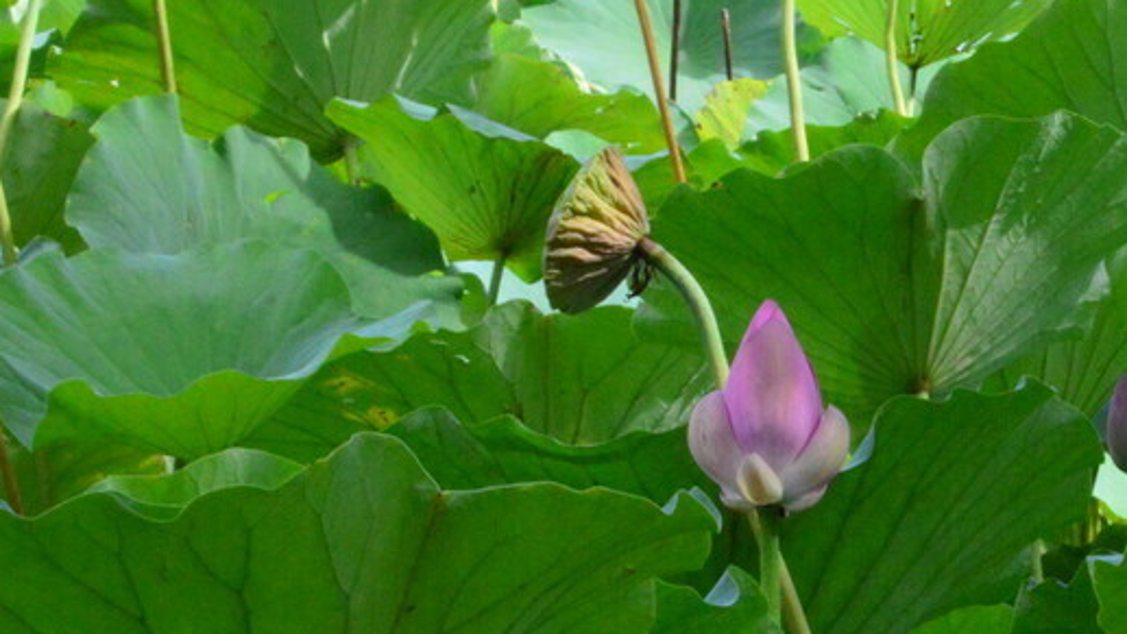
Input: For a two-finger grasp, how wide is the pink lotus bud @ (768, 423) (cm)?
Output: 9
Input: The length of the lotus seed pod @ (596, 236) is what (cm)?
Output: 9
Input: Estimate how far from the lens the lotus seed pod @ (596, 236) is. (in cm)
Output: 178
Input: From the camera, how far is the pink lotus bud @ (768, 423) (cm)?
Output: 170
